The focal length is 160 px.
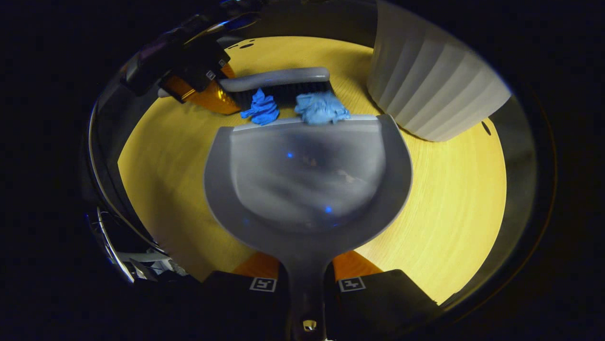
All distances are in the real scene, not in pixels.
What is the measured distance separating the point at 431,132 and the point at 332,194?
0.145 m

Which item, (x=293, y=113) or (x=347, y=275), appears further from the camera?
(x=293, y=113)

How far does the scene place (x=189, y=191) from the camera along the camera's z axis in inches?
6.25

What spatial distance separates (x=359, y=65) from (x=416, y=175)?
0.814 feet

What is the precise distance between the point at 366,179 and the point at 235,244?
156 mm

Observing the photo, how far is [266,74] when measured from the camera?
0.406 feet

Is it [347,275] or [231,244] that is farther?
[231,244]

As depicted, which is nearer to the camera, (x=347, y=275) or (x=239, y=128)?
(x=347, y=275)

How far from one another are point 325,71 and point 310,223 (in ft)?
0.561

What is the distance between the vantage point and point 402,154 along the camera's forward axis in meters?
0.121

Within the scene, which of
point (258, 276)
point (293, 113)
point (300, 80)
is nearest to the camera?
point (258, 276)

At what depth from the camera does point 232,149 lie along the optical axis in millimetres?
166

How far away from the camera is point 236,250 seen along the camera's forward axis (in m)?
0.132

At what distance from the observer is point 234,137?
16.8 centimetres

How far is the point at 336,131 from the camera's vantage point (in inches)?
6.05

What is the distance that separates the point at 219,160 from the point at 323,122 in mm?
121

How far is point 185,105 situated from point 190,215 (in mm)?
254

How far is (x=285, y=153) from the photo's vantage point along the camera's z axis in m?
0.157

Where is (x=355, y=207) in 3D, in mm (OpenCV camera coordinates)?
(50, 40, 134)

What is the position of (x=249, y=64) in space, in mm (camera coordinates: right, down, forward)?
(-118, -265, 242)

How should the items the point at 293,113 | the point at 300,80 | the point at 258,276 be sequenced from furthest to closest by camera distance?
the point at 293,113, the point at 300,80, the point at 258,276

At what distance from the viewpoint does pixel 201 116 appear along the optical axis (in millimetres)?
199

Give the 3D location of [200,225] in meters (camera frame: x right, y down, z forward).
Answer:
(-0.124, 0.074, 0.144)
